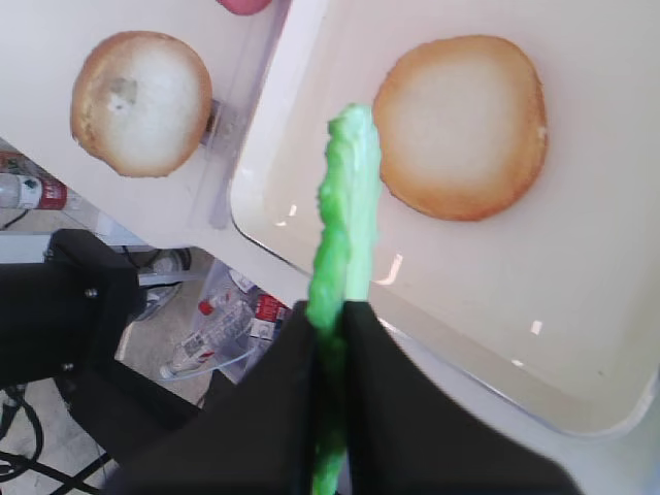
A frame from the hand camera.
So how far away from us is the tray at (578, 309) in this picture, in inches? Number only.
Answer:
9.8
So how far away from us is the spot at pixel (456, 415) in this picture, in inches? Number only.
Answer:
2.8
So how far away from us is the spot at pixel (80, 276) in this picture, in inches? Number only.
Answer:
16.9
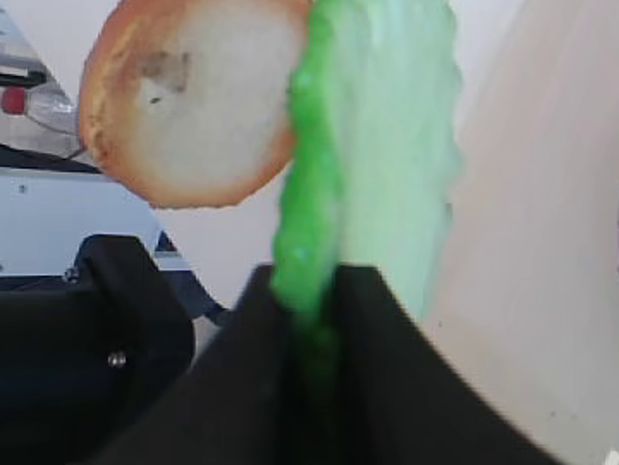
So how far away from us is the thin frilly green lettuce at (373, 124) in this picture, in inches? Number only.
Answer:
5.3
So how far away from us is the spot at pixel (384, 111) in this picture, in inches? Number only.
Answer:
5.4
So how far away from us is the spot at pixel (609, 279) in this picture, in inches? Number only.
Answer:
9.5
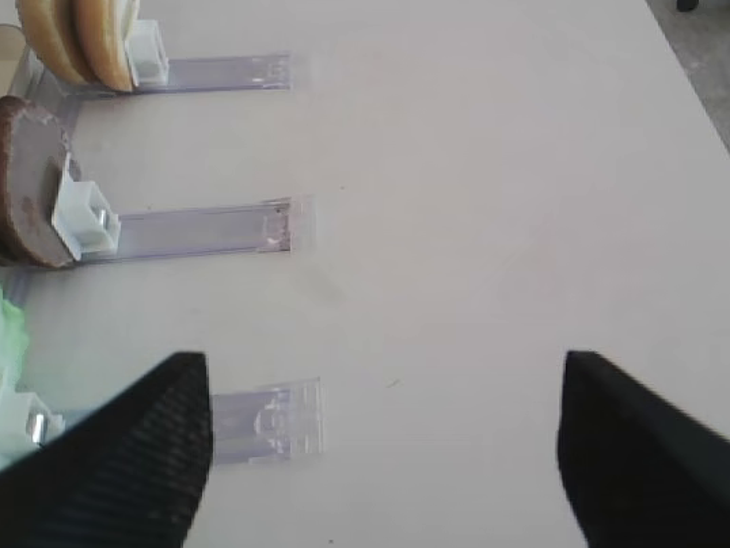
So how far away from us is the spot at pixel (618, 216) in this picture, in inches? Number only.
Answer:
15.9
So how far away from us is the white table at (519, 158) in this picture, in inches? Number only.
Answer:
17.1
So how far away from us is the spot at pixel (415, 486) in this picture, in inches? Number only.
Answer:
12.4
